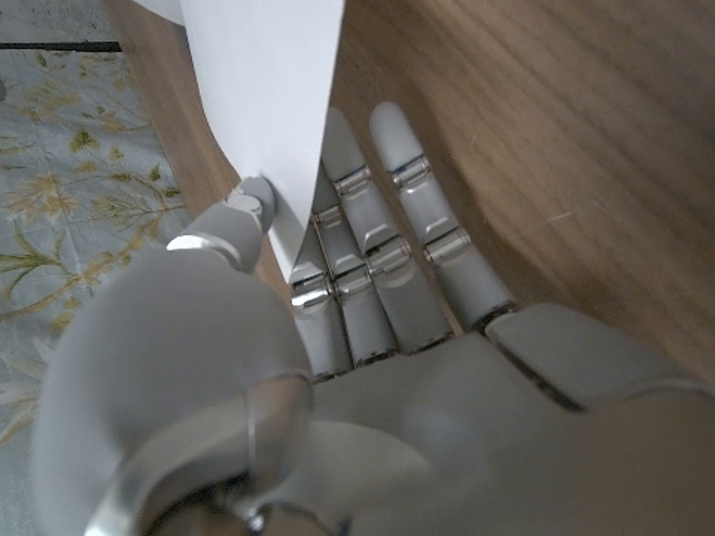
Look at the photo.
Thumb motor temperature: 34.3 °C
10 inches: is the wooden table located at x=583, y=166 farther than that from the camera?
no
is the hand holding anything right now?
Yes, it has a thin white sheet between its thumb and fingers.
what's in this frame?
A grey robotic hand over a brown wood-grain surface with a thin white sheet by its fingers and a floral-patterned covering at the left.
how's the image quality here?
Soft and slightly blurry
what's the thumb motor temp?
The thumb motor is at 34.3 °C.
